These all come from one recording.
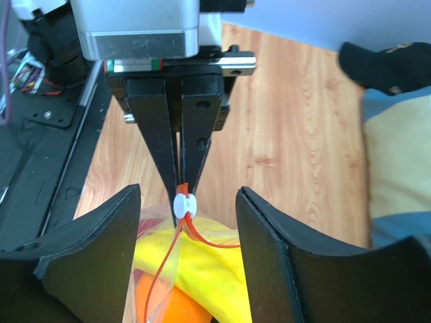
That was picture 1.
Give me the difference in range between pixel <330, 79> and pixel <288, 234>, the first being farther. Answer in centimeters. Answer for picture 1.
56 cm.
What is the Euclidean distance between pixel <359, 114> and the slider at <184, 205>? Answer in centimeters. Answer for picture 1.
55 cm.
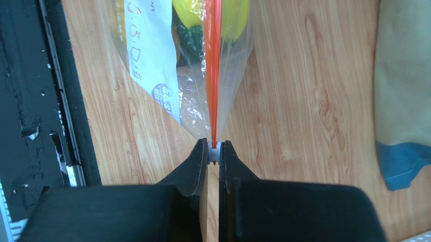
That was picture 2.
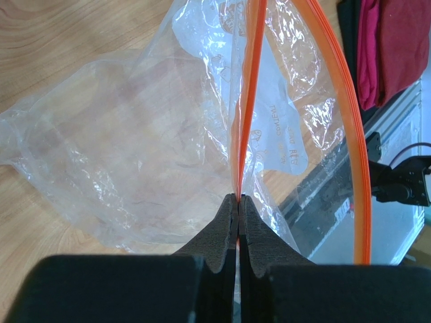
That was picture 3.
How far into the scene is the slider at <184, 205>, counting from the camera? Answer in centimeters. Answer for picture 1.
19 cm.
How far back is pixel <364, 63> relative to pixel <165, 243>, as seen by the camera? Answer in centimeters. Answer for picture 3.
10 cm.
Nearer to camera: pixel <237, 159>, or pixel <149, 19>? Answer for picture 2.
Pixel <237, 159>.
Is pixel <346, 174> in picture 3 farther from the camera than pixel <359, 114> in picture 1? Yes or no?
No.
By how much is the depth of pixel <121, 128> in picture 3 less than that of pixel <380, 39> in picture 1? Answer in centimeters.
40 cm.
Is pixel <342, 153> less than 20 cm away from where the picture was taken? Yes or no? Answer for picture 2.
No.
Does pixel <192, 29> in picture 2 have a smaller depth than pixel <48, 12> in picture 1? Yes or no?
Yes.
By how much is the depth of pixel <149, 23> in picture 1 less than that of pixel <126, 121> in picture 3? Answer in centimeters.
19 cm.
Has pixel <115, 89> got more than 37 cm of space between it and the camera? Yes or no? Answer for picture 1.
No.
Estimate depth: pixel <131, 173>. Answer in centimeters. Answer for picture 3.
30 cm.
